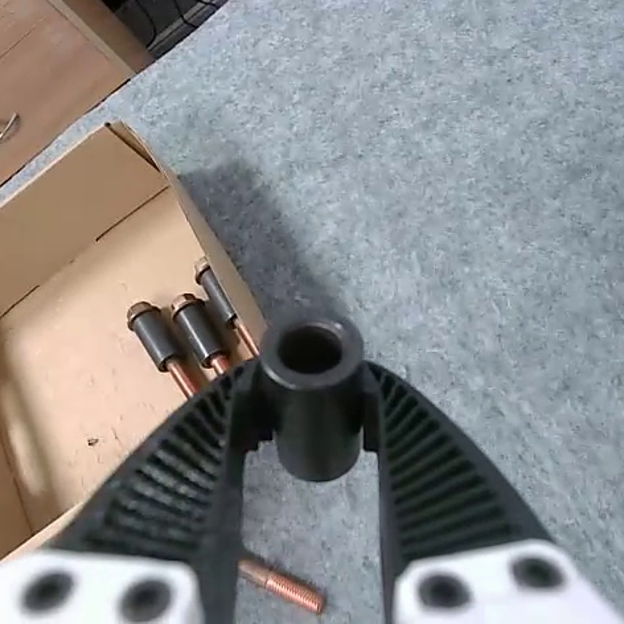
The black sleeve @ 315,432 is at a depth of 12.1 centimeters.
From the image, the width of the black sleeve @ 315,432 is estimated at 2.0 centimeters.
